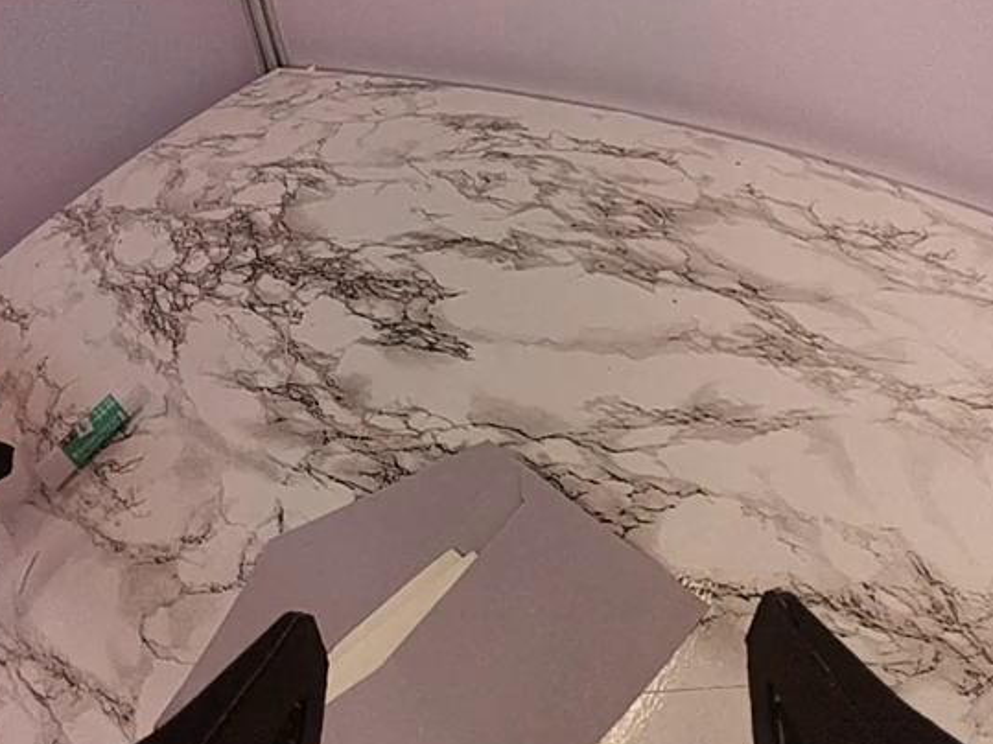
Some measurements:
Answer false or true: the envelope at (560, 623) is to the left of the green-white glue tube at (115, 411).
False.
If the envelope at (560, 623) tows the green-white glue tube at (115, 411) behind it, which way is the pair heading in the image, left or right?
Right.
